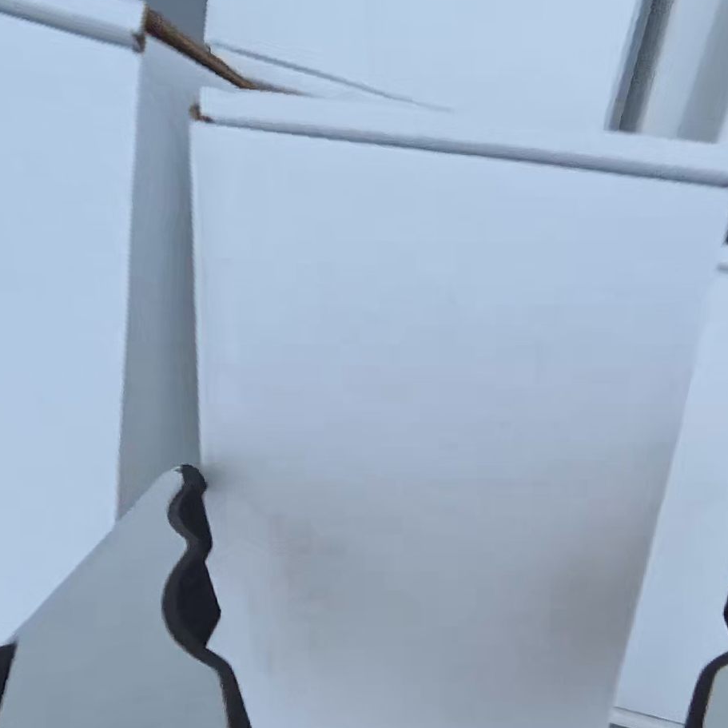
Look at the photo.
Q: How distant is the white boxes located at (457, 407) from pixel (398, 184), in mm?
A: 41 mm
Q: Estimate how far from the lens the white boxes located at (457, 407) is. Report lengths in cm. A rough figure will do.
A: 13 cm
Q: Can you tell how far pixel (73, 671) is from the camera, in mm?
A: 81 mm
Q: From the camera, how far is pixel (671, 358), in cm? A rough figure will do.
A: 12 cm
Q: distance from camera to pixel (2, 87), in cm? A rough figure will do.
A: 15 cm
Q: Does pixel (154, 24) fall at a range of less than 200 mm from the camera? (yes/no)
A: Yes
